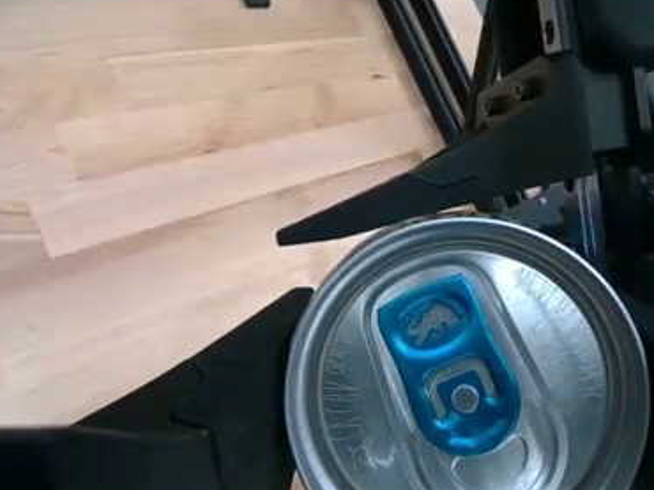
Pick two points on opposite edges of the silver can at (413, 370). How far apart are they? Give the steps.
Physical span: about 4.9 cm
Endpoints: (288, 372), (645, 368)
Span in the image = sqrt((645 - 288)^2 + (372 - 368)^2) = 357 px
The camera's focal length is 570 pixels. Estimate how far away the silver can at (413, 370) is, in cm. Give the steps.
Depth = focal length * physical span / span in the image = 570 * 4.9 / 357 = 7.8 cm
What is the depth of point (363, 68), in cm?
61.6
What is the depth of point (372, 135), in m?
0.589
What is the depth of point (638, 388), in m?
0.078
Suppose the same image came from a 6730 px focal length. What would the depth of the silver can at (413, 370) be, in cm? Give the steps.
Depth = focal length * physical span / span in the image = 6730 * 4.9 / 357 = 92.4 cm
